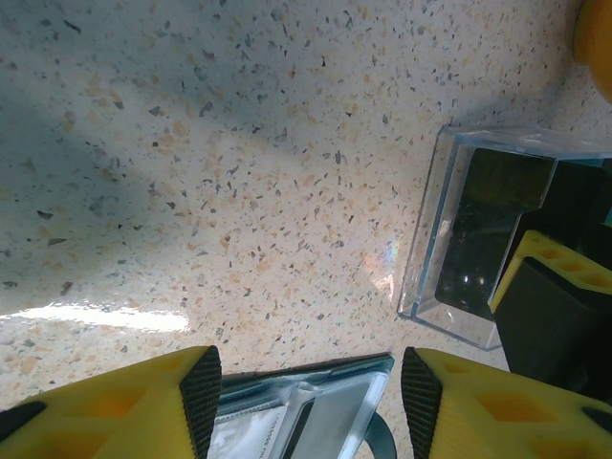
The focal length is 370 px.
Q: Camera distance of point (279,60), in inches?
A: Its depth is about 4.4 inches.
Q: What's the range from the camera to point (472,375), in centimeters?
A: Maybe 7.3 centimeters.
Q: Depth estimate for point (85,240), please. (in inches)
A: Somewhere near 3.9 inches.
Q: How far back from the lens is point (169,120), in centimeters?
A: I'd say 10.0 centimeters.
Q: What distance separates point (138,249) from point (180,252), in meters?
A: Estimated: 0.013 meters.
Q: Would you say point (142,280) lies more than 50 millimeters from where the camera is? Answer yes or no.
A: Yes.
